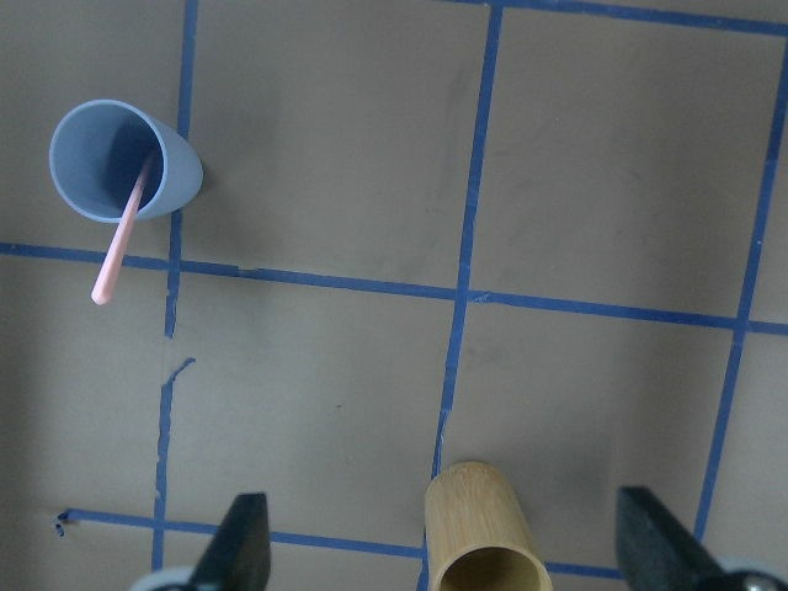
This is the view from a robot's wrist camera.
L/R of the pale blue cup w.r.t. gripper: left
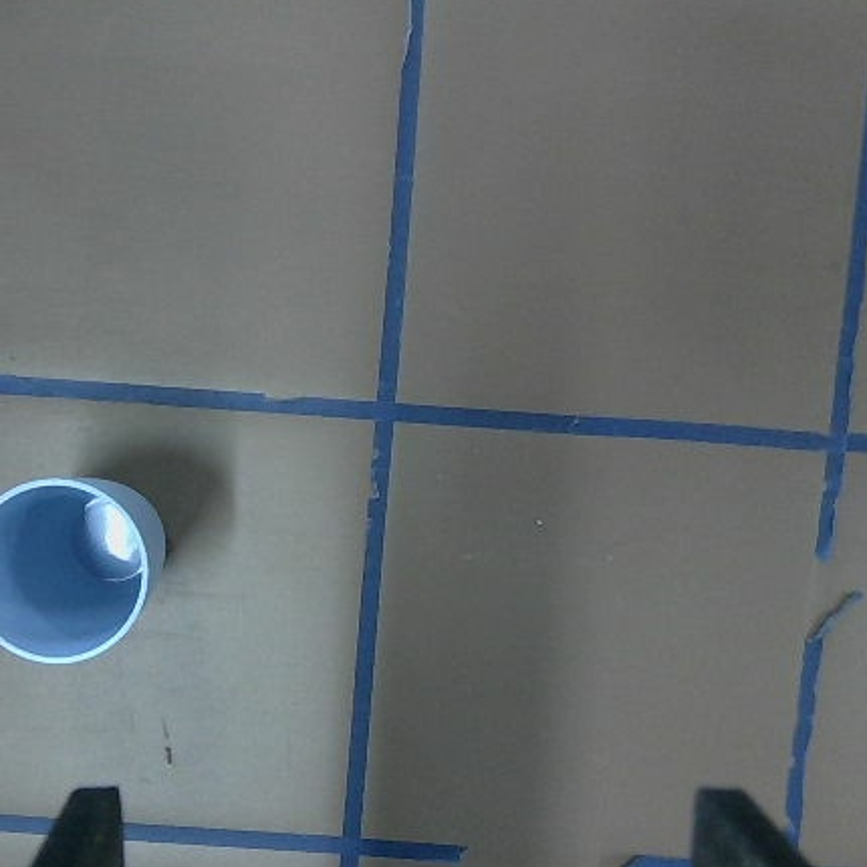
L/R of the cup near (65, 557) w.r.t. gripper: left
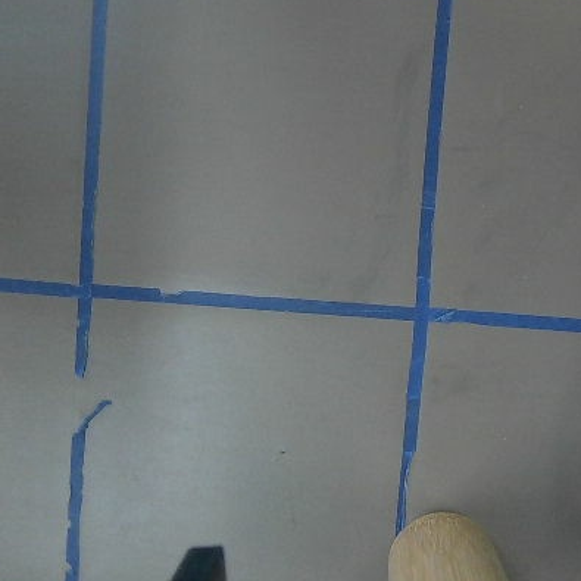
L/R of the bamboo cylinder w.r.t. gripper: right
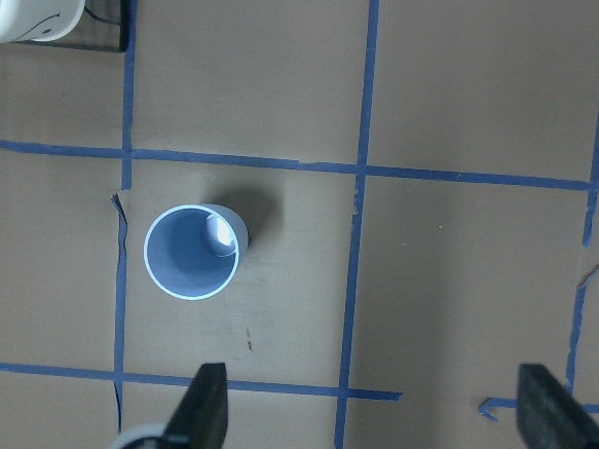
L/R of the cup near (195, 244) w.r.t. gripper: left
